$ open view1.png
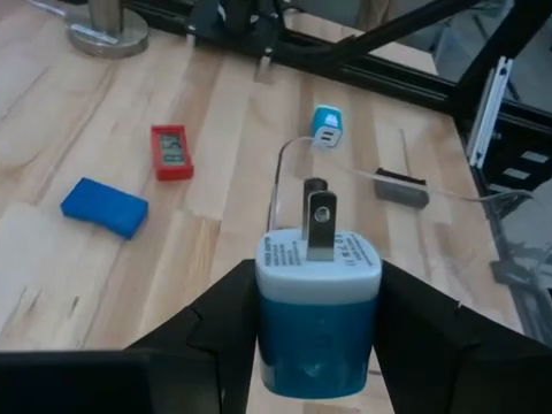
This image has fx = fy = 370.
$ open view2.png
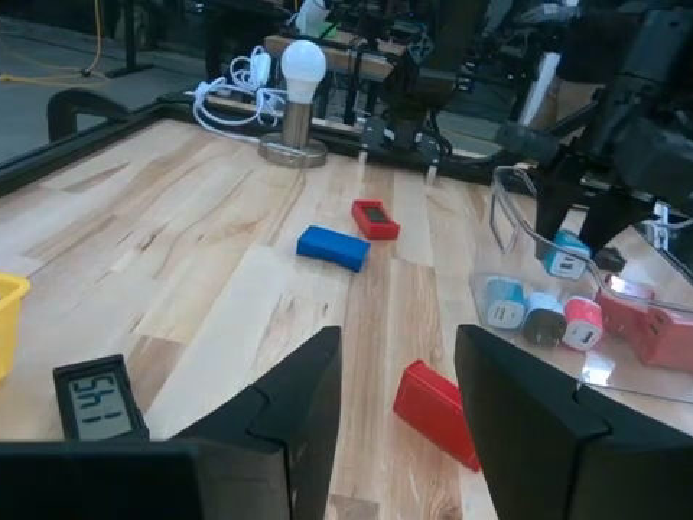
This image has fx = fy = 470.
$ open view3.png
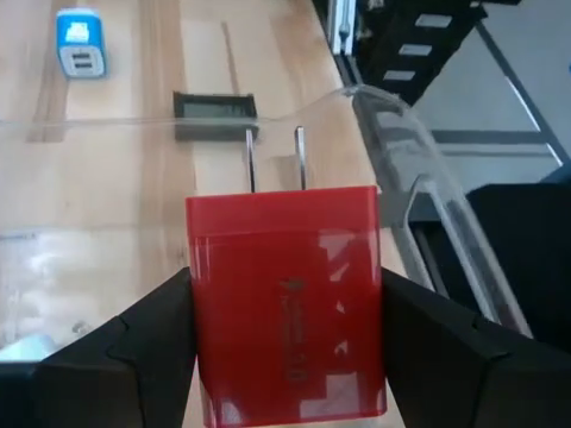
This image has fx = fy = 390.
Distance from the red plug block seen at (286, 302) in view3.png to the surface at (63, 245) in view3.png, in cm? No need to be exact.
19

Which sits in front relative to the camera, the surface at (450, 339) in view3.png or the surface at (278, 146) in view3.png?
surface at (450, 339) in view3.png

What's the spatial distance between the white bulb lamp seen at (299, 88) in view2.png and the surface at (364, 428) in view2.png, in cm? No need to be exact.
48

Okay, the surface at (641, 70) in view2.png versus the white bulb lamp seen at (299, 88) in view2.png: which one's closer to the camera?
surface at (641, 70) in view2.png

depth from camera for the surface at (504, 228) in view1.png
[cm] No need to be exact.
46

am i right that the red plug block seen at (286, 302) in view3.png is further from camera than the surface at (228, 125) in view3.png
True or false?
false

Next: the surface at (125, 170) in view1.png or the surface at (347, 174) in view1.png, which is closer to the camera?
surface at (125, 170) in view1.png

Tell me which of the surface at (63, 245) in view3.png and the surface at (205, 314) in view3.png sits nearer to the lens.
surface at (205, 314) in view3.png

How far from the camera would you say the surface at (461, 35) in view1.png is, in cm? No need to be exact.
287

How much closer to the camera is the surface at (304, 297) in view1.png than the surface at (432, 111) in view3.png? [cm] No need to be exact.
177

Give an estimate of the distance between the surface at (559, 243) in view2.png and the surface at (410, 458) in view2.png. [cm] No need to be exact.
23

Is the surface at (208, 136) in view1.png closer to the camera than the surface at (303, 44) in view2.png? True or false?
true

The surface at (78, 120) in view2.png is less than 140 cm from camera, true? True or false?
true

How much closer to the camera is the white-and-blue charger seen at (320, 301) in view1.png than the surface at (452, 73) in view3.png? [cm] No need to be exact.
198

